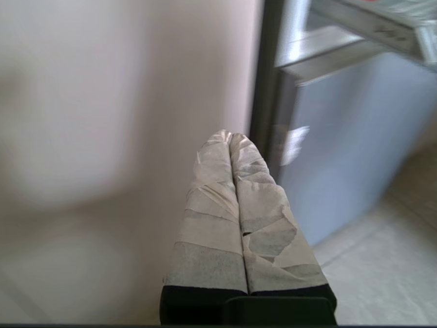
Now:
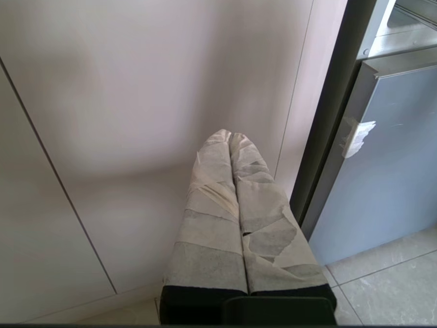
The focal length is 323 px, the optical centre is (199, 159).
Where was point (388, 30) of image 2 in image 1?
[302, 34]
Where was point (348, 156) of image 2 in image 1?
[287, 162]
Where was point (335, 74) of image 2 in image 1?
[259, 83]
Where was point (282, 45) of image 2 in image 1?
[197, 63]
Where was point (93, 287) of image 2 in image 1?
out of view
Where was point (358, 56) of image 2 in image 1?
[276, 64]
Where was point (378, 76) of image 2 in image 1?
[299, 83]
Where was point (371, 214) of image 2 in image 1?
[317, 210]
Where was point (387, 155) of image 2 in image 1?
[322, 155]
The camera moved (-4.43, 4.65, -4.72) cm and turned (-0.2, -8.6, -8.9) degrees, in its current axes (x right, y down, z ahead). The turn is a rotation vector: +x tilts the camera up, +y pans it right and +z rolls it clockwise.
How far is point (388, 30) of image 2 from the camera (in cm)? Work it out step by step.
Same point in image 1: (302, 34)
Lens distortion: small
Without the rotation = (302, 34) rotated by (0.2, 8.6, 8.9) degrees = (379, 47)
Parallax in y = 47 - 30 = 17 px
Pixels from centre = 47 - 159 = -112 px
Depth = (focal length * move down - pixels from centre * move ahead) / parallax = (323 * 4.65 - (-112) * (-4.72)) / 17 = (1501.95 - 528.64) / 17 = 973.31 / 17 = 57.3 cm
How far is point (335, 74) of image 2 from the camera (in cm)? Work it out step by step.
Same point in image 1: (259, 83)
Lens distortion: small
Without the rotation = (259, 83) rotated by (0.2, 8.6, 8.9) degrees = (323, 93)
Parallax in y = 93 - 74 = 19 px
Pixels from centre = 93 - 159 = -66 px
Depth = (focal length * move down - pixels from centre * move ahead) / parallax = (323 * 4.65 - (-66) * (-4.72)) / 19 = (1501.95 - 311.52) / 19 = 1190.43 / 19 = 62.7 cm
